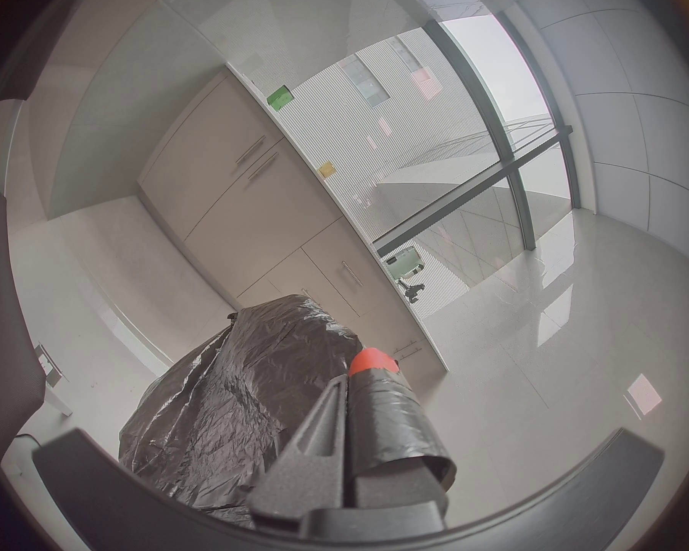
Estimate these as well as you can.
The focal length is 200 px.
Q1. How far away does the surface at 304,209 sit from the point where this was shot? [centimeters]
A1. ~74.0 cm

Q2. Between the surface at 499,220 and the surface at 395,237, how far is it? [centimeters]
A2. ~95.5 cm

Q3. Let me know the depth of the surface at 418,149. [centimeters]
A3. ~108.6 cm

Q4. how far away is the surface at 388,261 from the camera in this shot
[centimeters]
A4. ~127.0 cm

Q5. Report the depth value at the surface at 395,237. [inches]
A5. ~48.7 in

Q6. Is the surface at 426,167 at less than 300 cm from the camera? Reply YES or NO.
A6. YES

